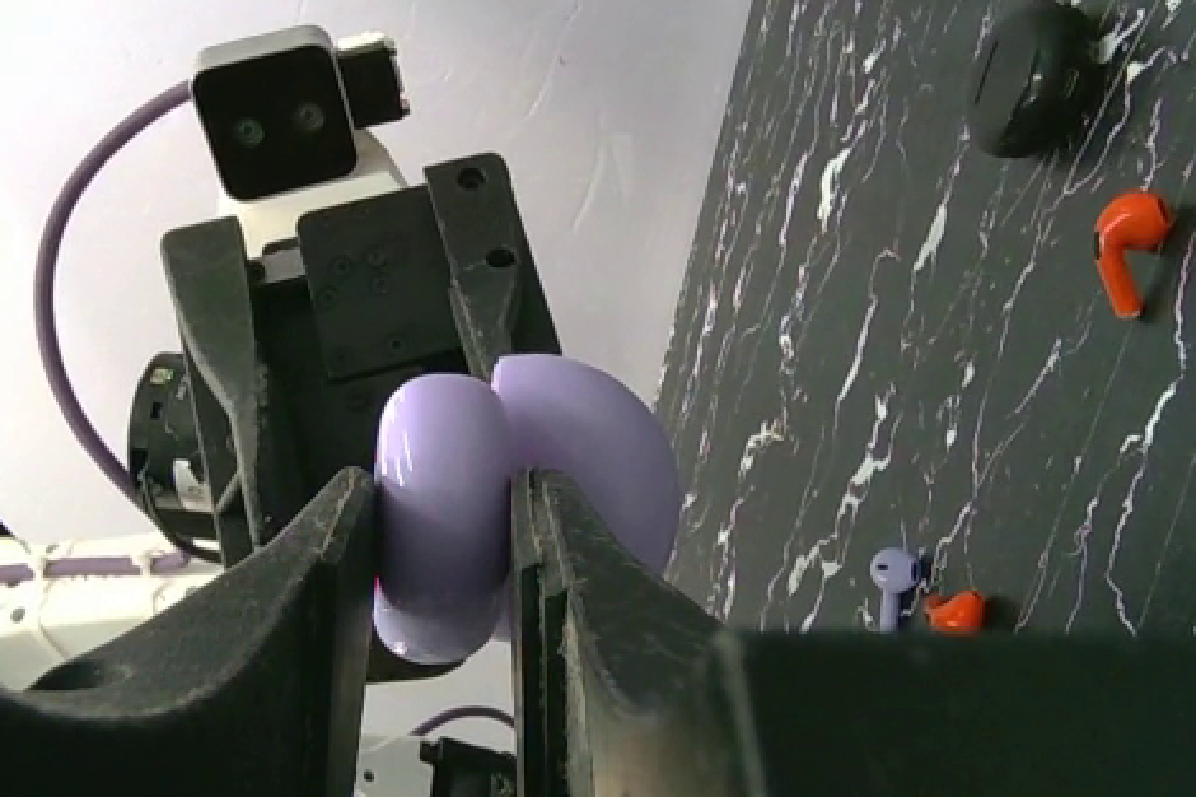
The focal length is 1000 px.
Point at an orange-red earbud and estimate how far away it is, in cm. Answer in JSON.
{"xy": [1138, 220], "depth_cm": 25.4}
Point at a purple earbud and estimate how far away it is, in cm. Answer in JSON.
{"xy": [894, 566], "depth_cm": 35.0}
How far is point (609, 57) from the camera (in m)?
0.75
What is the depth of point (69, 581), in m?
0.43
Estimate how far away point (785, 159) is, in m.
0.58
